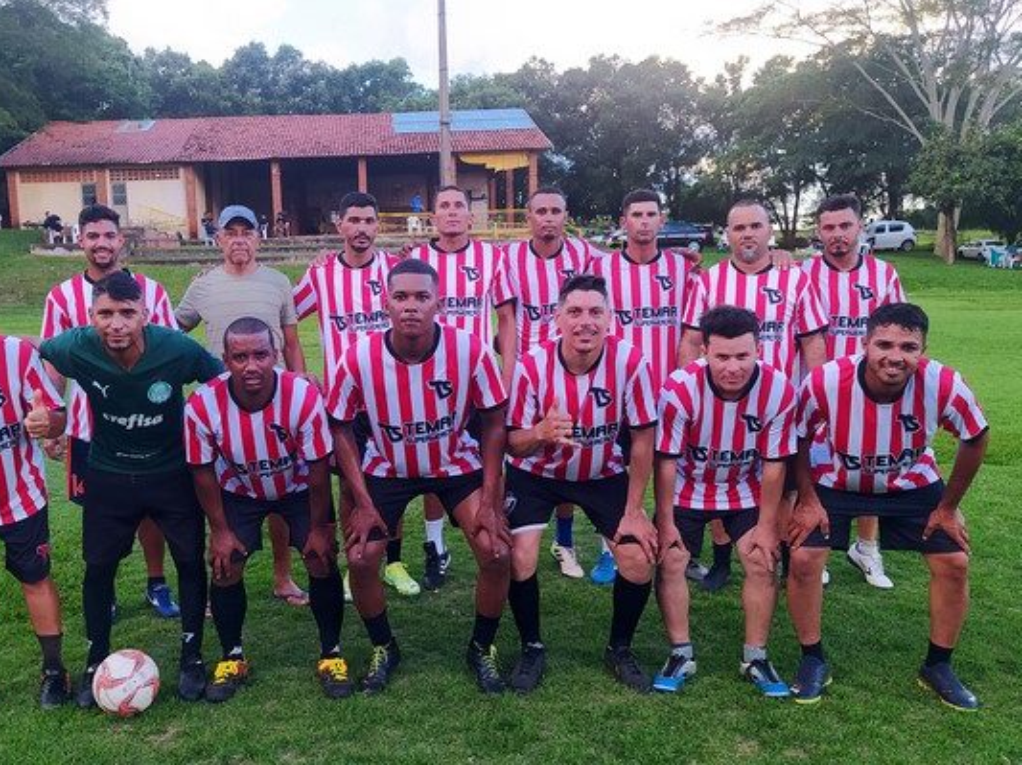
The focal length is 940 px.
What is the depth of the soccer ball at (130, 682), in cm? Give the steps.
Edges: (92, 682), (160, 682)
Actual size: about 29.7 cm
Size in the image = 160 - 92 = 68 px
Depth = focal length * actual size / size in the image = 940 * 29.7 / 68 = 410.6 cm
